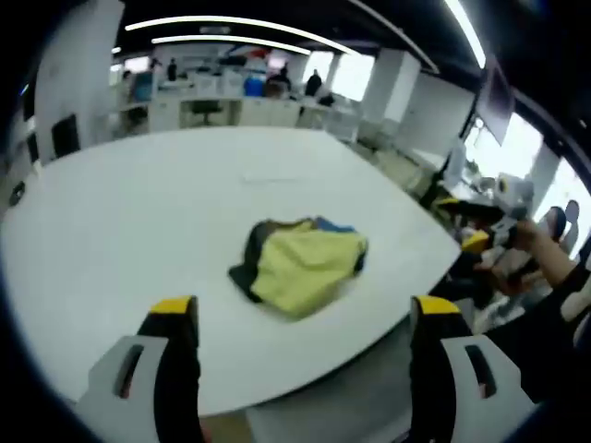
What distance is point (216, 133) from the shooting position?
0.899m

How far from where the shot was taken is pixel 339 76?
5484mm

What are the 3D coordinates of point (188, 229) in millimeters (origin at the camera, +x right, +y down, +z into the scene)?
(-277, 32, 419)

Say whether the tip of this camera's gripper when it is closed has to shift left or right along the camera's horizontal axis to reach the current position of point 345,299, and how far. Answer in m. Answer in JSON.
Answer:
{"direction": "right", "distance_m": 0.094}

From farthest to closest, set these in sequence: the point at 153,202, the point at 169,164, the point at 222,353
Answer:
the point at 169,164 → the point at 153,202 → the point at 222,353

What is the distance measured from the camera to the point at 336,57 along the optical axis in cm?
533.0

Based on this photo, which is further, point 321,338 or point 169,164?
point 169,164

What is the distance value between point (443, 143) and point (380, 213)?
4696mm

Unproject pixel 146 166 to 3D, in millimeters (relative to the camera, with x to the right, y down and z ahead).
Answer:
(-595, -188, 553)

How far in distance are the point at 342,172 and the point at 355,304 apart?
626mm

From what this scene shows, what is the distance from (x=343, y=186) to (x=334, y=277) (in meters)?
0.466

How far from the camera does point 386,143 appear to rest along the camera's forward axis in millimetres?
3065

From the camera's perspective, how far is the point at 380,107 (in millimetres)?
3672

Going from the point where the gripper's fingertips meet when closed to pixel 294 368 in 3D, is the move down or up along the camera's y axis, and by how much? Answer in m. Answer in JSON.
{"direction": "down", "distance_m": 0.205}

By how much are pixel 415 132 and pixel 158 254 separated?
5626 millimetres

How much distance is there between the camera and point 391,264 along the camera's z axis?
1.633ft

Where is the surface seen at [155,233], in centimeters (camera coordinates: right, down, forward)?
(-35.8, 4.1, 37.8)

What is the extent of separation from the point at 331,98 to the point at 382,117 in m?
1.610

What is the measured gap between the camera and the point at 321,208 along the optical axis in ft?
2.020

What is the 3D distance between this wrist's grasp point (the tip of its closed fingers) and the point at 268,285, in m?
0.240

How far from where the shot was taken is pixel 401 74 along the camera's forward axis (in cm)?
301.9

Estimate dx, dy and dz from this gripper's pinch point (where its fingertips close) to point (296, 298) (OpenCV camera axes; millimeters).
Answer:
(-9, 102, 217)

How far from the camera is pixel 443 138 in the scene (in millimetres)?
3629

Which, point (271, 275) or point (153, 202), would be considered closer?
point (271, 275)

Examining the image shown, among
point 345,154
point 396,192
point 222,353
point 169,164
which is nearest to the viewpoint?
point 222,353

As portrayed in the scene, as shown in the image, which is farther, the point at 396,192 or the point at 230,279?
the point at 396,192

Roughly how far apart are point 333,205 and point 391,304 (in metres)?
0.362
